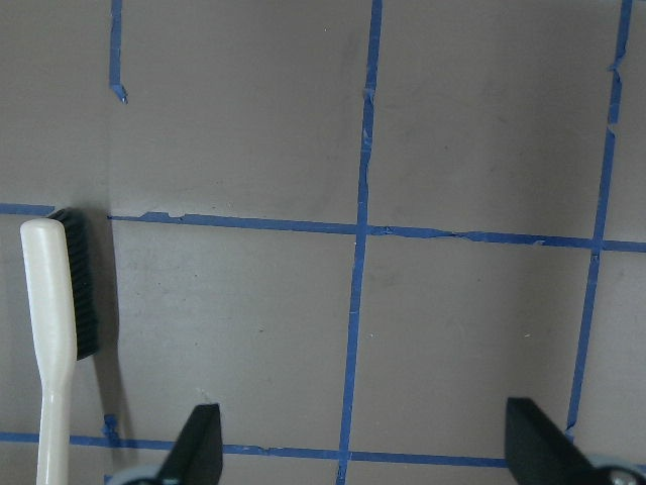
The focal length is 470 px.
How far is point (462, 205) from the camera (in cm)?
46.2
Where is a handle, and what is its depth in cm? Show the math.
Pixel: (43, 234)
Edge pixels: (35, 352), (75, 350)
Span in the image = √((75 − 35)² + (352 − 350)²) = 40 px
Physical span ≈ 3.4 cm
Distance = focal length × physical span / span in the image = 470 × 3.4 / 40 = 40.0 cm
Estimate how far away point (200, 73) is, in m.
0.441
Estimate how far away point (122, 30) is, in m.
0.435
